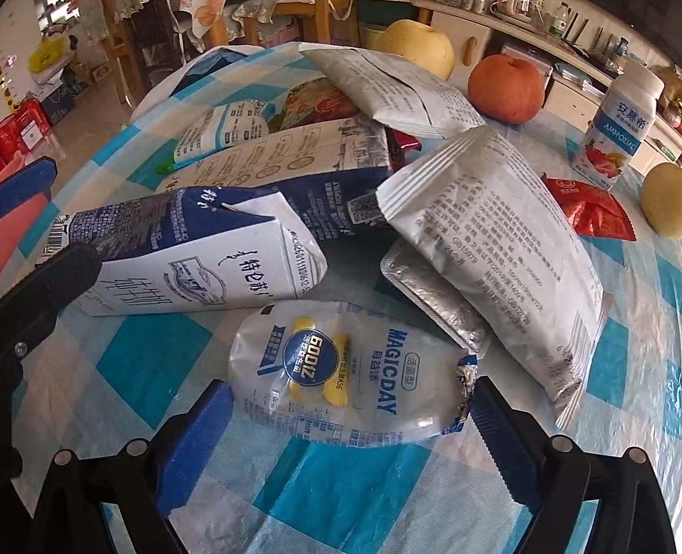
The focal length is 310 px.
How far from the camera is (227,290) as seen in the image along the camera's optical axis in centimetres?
12.0

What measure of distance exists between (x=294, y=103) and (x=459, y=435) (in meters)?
0.21

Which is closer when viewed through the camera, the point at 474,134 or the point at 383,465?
the point at 383,465

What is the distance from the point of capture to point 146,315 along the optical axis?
139 mm

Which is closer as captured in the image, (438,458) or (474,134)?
(438,458)

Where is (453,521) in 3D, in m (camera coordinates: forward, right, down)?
(0.091, 0.047, 0.102)

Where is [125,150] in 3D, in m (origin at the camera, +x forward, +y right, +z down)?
(0.222, -0.208, -0.125)

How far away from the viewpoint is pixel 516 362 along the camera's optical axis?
127 mm

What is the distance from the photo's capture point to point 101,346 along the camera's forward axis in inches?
5.06

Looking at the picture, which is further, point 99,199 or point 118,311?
point 99,199

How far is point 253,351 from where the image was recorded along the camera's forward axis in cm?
11.1

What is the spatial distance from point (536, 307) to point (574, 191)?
0.14 m

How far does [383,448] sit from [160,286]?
0.12 m

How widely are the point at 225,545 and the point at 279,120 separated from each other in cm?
24.8

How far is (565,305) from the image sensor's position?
10.3 cm

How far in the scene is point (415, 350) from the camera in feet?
0.36

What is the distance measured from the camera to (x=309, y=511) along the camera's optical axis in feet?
0.31

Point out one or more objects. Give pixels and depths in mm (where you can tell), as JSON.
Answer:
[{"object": "red wrapper", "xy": [588, 207], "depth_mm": 161}, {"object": "flattened clear MAGICDAY cup", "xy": [351, 371]}, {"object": "crushed blue-and-white milk carton", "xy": [188, 258]}]
